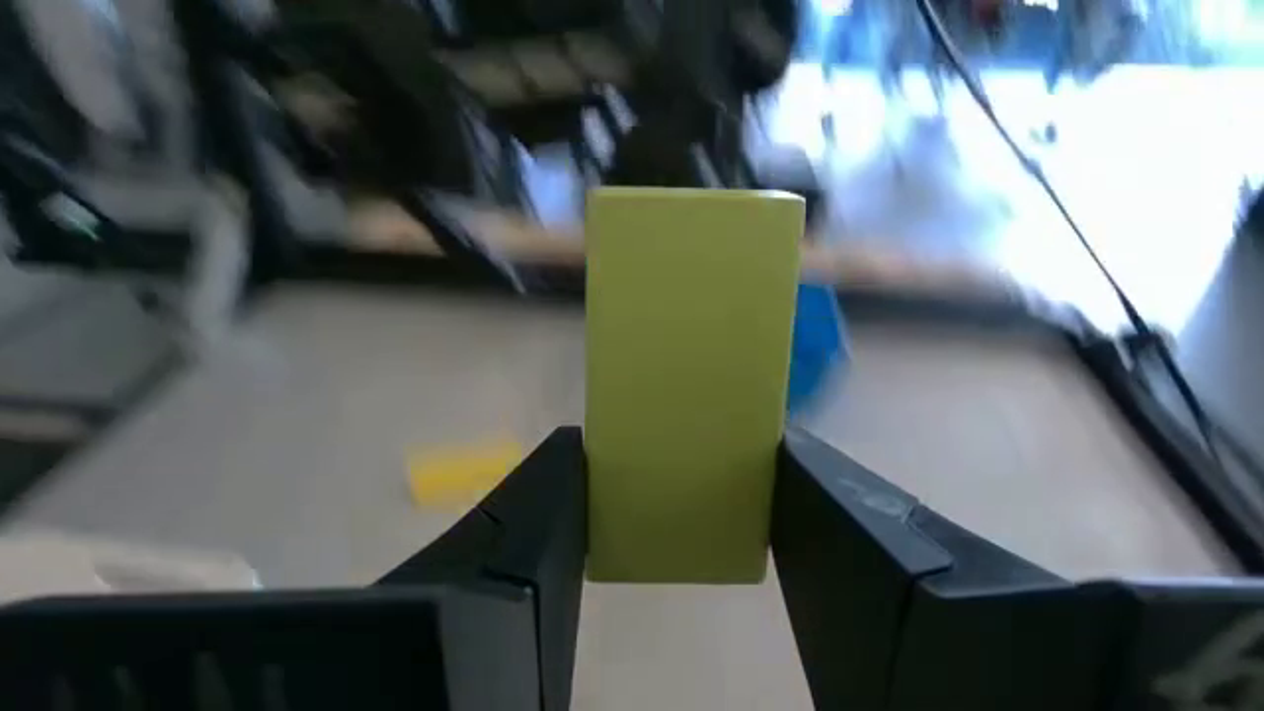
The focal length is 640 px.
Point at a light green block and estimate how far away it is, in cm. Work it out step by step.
Position in the image: (690, 386)
Edge pixels: (686, 583), (696, 190)
Apparent span = √((696 − 686)² + (583 − 190)²) = 393 px
True span ≈ 5.7 cm
Distance = focal length × true span ÷ apparent span = 640 × 5.7 ÷ 393 = 9.3 cm
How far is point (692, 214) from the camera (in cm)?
8.2
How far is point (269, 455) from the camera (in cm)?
41.7
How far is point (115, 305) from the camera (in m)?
0.57
